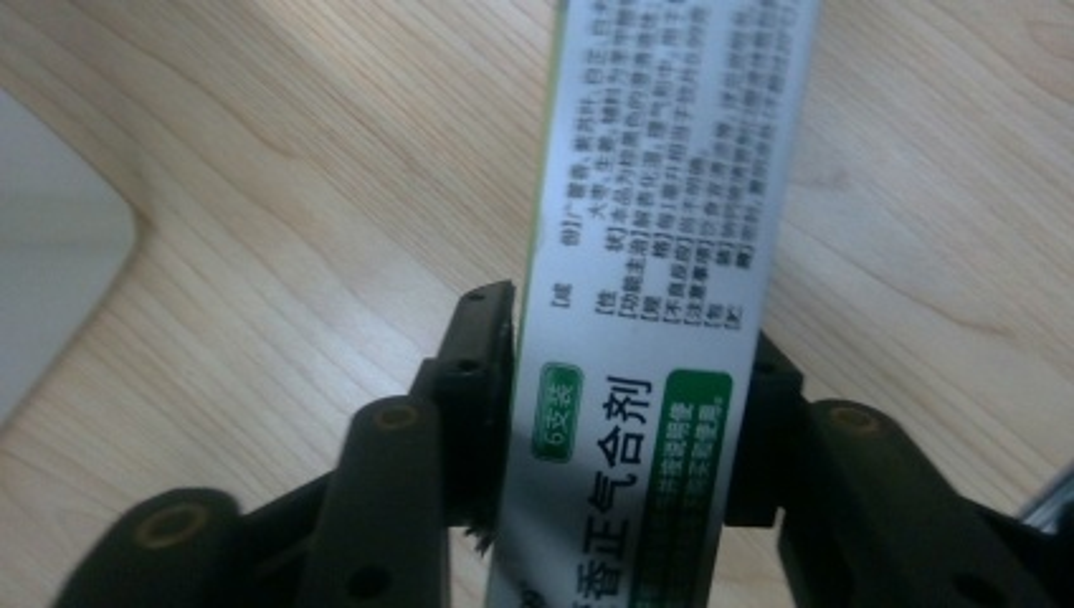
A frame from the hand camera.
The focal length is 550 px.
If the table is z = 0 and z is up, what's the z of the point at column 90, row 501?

0.000 meters.

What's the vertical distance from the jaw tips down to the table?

0.044 meters.

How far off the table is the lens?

0.154 meters.

